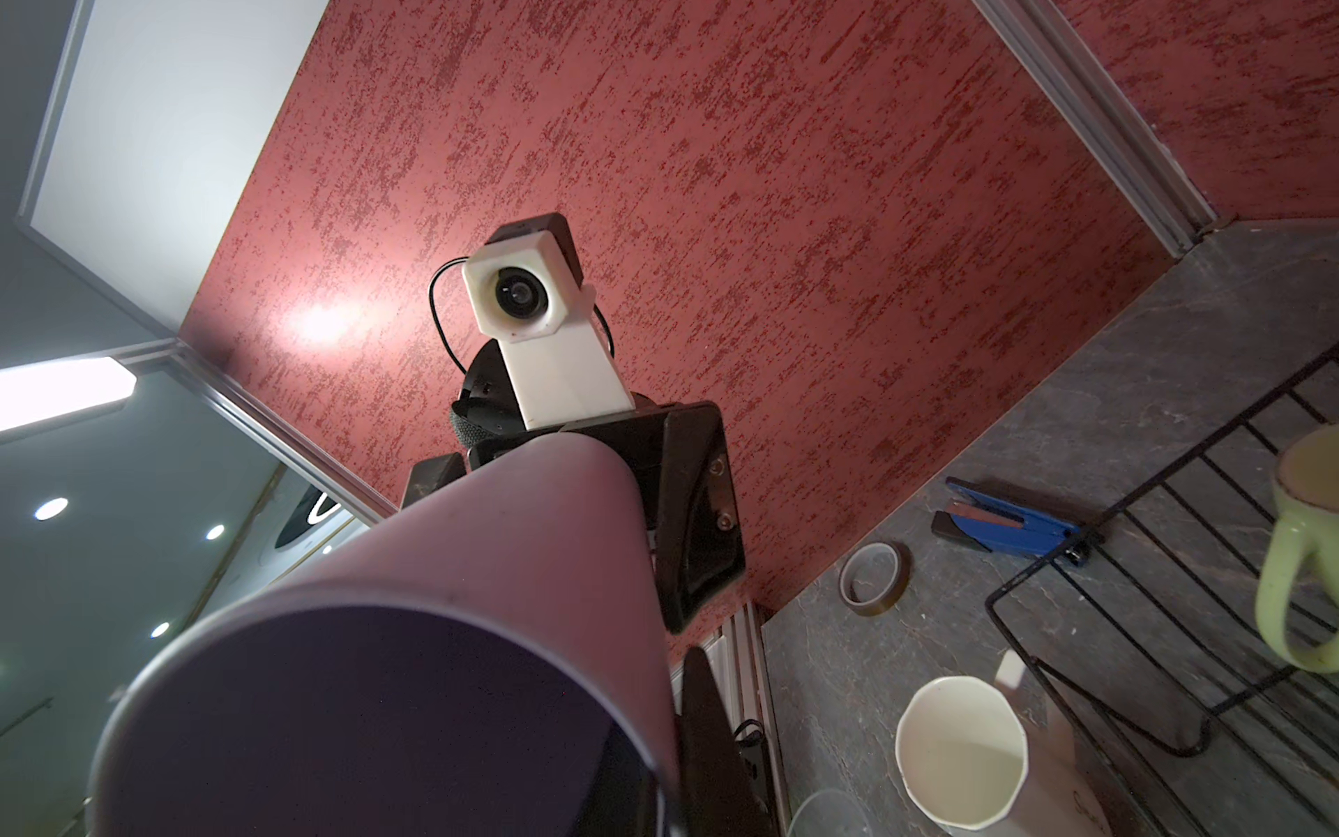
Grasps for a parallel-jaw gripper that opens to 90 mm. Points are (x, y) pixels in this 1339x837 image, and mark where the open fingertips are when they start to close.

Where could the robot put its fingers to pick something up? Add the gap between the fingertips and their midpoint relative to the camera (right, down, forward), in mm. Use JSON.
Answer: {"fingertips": [[1092, 738], [1174, 740]], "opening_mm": 39, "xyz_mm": [280, 186, 280]}

